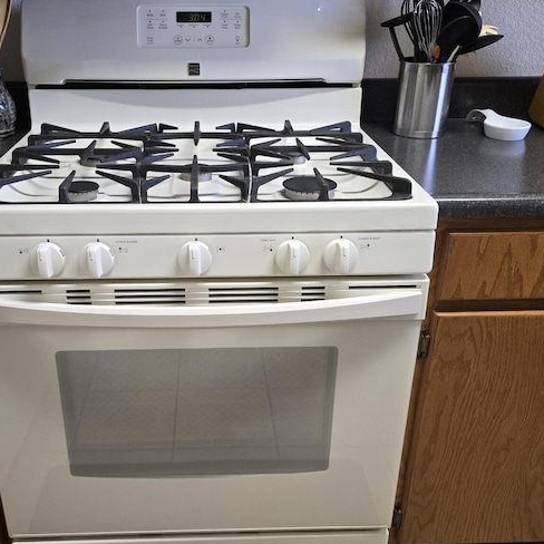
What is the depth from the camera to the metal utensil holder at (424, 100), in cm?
151.1
